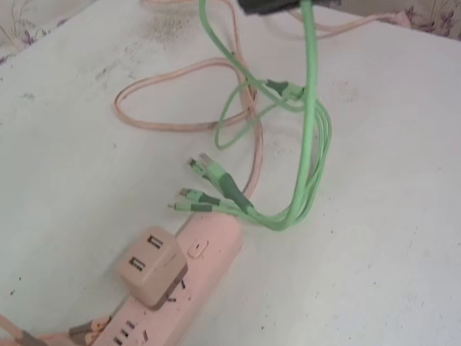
Question: Panning which way, right or left, would be sensible if you want the beige plug adapter centred in the shot?
Answer: Left.

Question: Suppose the beige plug adapter gets nudged to the right in the picture; would it end up more centred?
Answer: Yes.

